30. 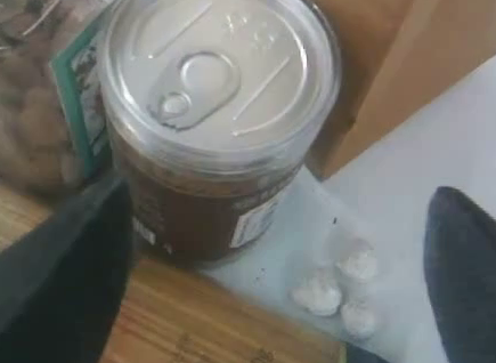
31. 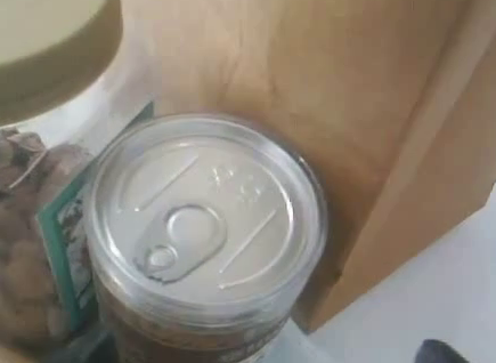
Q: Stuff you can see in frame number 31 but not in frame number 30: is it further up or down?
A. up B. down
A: A
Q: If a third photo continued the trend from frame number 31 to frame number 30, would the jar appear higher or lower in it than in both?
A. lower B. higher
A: B
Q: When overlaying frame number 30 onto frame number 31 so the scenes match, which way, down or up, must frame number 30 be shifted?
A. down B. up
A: A
